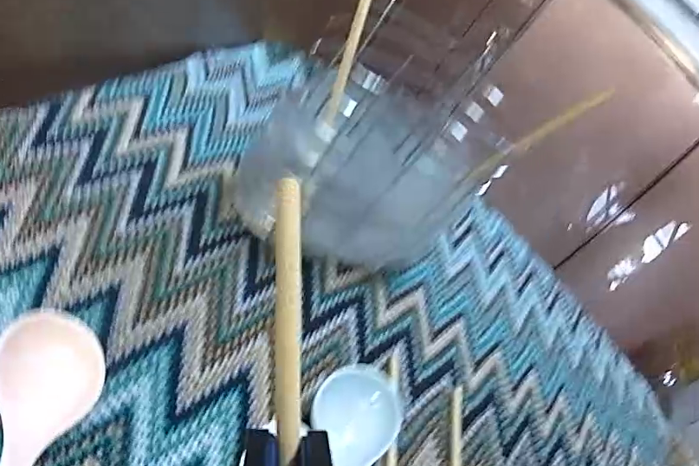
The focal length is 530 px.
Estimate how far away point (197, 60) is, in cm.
41.2
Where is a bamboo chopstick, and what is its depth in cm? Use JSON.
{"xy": [288, 330], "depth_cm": 12.4}
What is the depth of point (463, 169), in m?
0.291
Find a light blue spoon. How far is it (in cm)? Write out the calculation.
Pixel: (357, 414)
Edges: (316, 389), (388, 450)
Apparent span = sqrt((388 - 316)^2 + (450 - 389)^2) = 94 px
Physical span: about 5.1 cm
Depth = focal length * physical span / apparent span = 530 * 5.1 / 94 = 28.8 cm
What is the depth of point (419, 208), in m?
0.314
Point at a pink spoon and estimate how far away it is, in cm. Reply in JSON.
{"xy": [44, 372], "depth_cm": 20.9}
